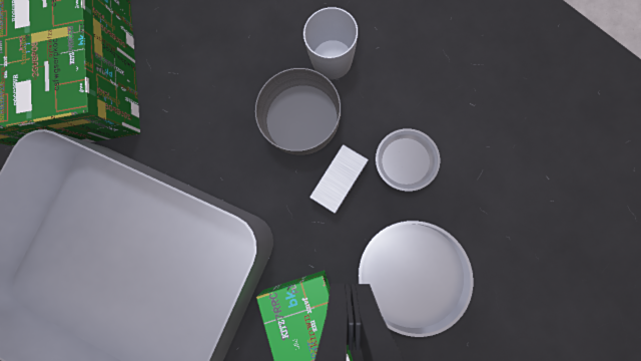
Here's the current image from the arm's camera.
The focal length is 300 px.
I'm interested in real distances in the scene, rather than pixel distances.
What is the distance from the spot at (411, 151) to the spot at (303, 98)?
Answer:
approximately 0.145 m
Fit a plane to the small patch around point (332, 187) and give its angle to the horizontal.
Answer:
approximately 0 deg
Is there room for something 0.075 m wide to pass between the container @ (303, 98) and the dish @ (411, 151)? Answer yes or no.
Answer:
no
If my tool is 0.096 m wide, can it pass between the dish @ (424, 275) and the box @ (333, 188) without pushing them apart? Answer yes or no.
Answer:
no
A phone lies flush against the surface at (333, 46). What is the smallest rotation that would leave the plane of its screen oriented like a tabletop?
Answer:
approximately 1 deg
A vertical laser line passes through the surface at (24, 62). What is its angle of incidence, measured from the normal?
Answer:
approximately 0 deg
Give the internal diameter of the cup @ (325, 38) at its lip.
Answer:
approximately 0.056 m
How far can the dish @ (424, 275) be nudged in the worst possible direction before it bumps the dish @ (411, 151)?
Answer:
approximately 0.034 m
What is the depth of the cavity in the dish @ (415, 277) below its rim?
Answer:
approximately 0.015 m
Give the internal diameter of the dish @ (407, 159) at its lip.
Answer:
approximately 0.067 m
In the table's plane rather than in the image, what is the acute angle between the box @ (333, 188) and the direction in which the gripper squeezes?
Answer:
approximately 57 deg
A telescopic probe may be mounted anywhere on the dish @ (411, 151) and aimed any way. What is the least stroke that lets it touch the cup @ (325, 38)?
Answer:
approximately 0.094 m
